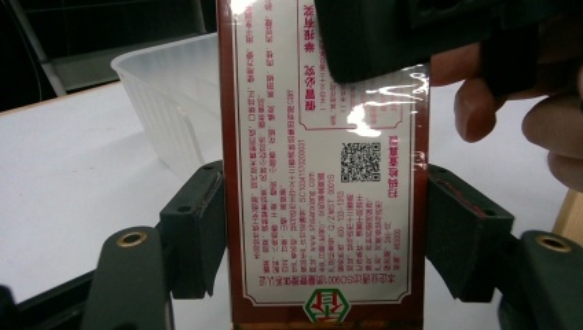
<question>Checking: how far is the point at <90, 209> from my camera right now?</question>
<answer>~23.4 cm</answer>
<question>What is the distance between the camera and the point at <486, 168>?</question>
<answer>~27.5 cm</answer>
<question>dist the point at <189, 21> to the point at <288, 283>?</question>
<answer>~194.4 cm</answer>
